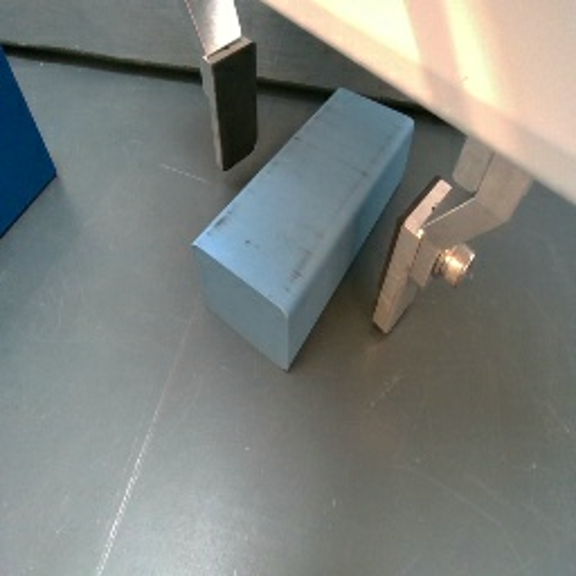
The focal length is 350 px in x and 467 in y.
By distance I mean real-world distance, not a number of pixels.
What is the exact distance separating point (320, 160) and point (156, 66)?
14.7 cm

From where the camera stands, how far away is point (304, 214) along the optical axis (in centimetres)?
12.4

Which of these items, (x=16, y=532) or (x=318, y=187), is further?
(x=318, y=187)

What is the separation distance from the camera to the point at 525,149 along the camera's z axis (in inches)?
2.43

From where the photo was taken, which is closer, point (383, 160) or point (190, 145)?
point (383, 160)

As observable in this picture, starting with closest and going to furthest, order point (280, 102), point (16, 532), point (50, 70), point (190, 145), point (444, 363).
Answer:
point (16, 532) → point (444, 363) → point (190, 145) → point (280, 102) → point (50, 70)

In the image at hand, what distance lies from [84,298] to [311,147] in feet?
0.33

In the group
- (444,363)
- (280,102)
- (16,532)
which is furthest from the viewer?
(280,102)

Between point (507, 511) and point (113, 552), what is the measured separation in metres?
0.11

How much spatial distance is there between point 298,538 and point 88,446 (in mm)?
68

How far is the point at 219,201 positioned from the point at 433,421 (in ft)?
0.38

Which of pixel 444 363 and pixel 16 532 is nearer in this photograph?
pixel 16 532

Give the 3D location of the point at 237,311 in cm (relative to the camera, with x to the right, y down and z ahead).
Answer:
(-1.5, 0.5, 12.2)

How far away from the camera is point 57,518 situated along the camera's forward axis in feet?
0.33

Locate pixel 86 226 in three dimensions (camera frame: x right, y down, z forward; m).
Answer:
(-0.088, -0.022, 0.159)

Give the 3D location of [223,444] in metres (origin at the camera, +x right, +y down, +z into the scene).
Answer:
(-0.018, 0.036, 0.110)

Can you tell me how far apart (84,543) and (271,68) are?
196 millimetres

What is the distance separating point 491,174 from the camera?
0.279 feet

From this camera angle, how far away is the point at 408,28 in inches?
2.61

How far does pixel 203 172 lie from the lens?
179 millimetres

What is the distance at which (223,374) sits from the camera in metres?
0.12

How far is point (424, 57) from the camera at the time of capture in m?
0.07

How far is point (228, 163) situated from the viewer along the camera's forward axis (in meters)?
0.16
